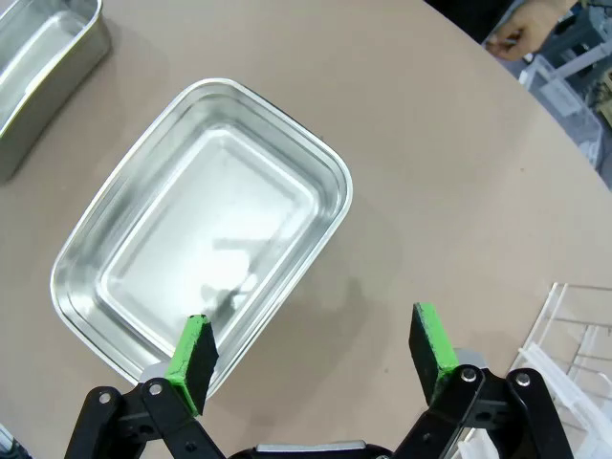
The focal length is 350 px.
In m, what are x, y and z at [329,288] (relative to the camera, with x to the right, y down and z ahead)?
(0.017, 0.037, 0.253)

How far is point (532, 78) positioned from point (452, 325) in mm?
1642

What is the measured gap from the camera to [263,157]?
25.5 cm

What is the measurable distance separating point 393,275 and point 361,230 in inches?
1.67

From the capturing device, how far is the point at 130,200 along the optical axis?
23.7 cm

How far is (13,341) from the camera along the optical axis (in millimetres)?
212

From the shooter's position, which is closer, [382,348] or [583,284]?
[382,348]

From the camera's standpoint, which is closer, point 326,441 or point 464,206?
point 326,441

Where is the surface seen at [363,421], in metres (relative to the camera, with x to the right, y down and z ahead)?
(0.046, 0.146, 0.248)

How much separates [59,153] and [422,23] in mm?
354

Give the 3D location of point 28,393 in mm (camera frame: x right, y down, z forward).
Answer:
(-241, 135, 210)

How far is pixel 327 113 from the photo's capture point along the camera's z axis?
265 mm

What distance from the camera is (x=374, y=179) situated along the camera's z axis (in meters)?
0.27

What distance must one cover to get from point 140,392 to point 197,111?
7.57 inches

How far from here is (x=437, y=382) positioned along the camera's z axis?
9.7 cm

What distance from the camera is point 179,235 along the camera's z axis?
24.1 centimetres

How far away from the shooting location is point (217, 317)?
0.788 feet

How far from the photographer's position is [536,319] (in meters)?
0.28

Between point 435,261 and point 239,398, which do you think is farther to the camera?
point 435,261

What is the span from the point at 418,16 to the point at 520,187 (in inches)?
7.73

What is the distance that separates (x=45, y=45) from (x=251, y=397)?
376mm
